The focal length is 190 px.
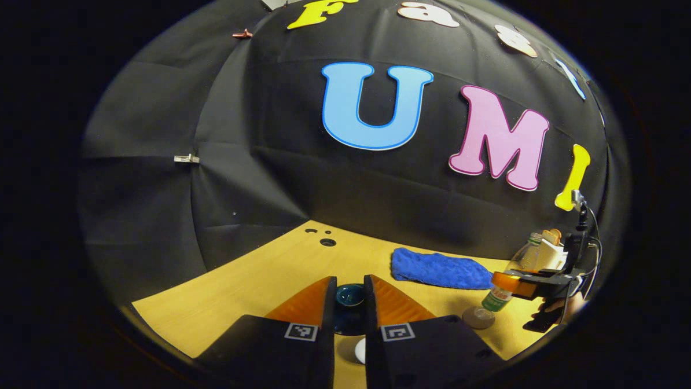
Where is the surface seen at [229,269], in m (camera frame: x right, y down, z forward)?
(-0.279, 0.206, 0.343)

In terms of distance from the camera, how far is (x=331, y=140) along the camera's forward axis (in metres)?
0.548

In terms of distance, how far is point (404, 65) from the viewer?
0.387 metres

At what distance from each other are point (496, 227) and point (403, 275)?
0.372m

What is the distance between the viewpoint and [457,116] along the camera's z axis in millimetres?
398

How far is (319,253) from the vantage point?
518 mm

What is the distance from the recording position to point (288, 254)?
481 millimetres

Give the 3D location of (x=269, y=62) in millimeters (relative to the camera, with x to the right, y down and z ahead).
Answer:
(-299, -588, 495)

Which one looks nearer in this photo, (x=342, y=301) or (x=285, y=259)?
(x=342, y=301)

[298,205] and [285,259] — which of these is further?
[298,205]

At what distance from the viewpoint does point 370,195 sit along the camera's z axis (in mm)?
581

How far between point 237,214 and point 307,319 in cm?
73.1

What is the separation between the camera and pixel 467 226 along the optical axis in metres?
0.495

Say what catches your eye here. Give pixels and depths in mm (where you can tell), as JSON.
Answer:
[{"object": "counter", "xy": [253, 282], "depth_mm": 327}, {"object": "round coaster", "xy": [478, 317]}, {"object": "dark teal teacup lid", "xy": [349, 297], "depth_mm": 119}]

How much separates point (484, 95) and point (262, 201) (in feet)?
2.898

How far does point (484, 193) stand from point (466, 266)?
0.264 metres

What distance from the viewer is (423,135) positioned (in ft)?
1.495
